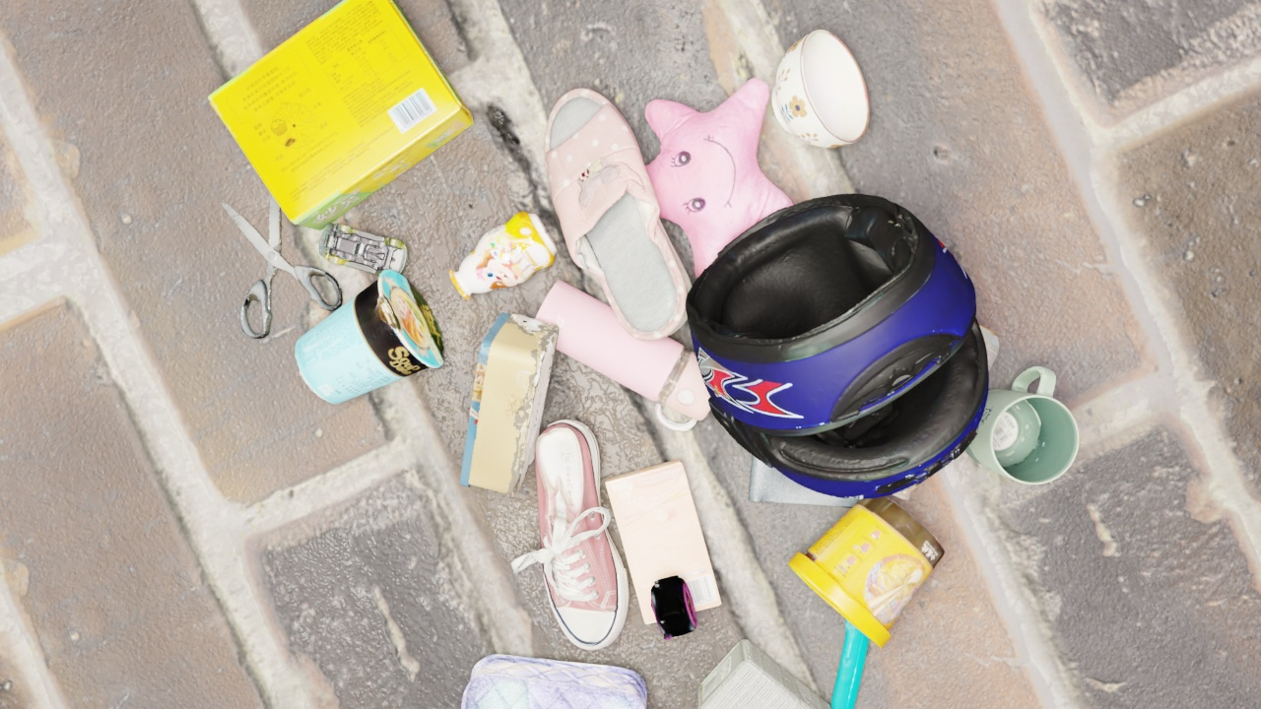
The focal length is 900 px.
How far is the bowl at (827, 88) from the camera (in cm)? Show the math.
Edges: (820, 29), (820, 147)
Physical span parallel to the image plane ≈ 11.7 cm
Span in pixels = 147 − 29 = 118 px
Distance from the camera = focal length × physical span ÷ span in pixels = 900 × 11.7 ÷ 118 = 89.2 cm
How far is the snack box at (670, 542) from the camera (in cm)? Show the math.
Edges: (656, 464), (697, 611)
Physical span parallel to the image plane ≈ 16.0 cm
Span in pixels = √((697 − 656)² + (611 − 464)²) = 153 px
Distance from the camera = focal length × physical span ÷ span in pixels = 900 × 16.0 ÷ 153 = 94.1 cm
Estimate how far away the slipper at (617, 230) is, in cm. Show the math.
Edges: (564, 93), (656, 338)
Physical span parallel to the image plane ≈ 25.7 cm
Span in pixels = √((656 − 564)² + (338 − 93)²) = 262 px
Distance from the camera = focal length × physical span ÷ span in pixels = 900 × 25.7 ÷ 262 = 88.3 cm
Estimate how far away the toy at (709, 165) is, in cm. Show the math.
Edges: (658, 98), (697, 277)
Physical span parallel to the image plane ≈ 18.4 cm
Span in pixels = √((697 − 658)² + (277 − 98)²) = 183 px
Distance from the camera = focal length × physical span ÷ span in pixels = 900 × 18.4 ÷ 183 = 90.5 cm
